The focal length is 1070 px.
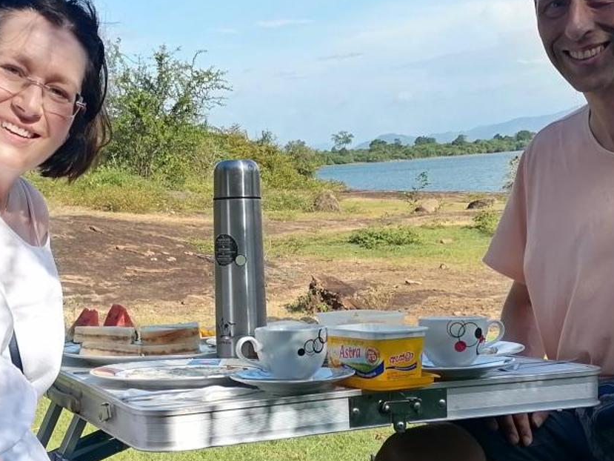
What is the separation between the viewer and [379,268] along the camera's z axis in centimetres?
1304

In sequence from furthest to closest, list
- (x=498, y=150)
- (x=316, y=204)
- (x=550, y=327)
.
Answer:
(x=498, y=150)
(x=316, y=204)
(x=550, y=327)

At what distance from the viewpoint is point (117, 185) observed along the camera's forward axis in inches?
883

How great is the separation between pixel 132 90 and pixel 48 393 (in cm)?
2676

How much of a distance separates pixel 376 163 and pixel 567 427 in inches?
2835

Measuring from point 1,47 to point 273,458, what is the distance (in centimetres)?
337

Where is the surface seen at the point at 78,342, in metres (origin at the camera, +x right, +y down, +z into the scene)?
(-0.50, 0.24, 2.28)

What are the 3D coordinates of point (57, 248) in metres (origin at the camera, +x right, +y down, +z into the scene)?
(-3.12, 0.23, 13.25)

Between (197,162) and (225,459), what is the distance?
2379cm

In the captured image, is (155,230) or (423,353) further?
(155,230)

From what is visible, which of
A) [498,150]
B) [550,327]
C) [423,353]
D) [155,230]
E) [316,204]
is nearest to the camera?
[423,353]

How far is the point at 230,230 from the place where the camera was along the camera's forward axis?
2.11 meters

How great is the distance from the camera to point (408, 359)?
1.65 metres

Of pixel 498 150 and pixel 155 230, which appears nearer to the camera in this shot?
pixel 155 230

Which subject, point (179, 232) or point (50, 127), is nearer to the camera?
point (50, 127)

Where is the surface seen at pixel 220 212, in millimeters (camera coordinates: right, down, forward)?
(-172, -34, 2122)

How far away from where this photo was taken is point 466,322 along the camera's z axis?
1.77m

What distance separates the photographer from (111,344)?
219 centimetres

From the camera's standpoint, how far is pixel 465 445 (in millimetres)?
2166

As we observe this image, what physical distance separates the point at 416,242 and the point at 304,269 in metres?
3.37

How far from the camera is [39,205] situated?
2036 millimetres

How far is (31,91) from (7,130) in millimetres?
77

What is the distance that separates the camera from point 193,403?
151 centimetres
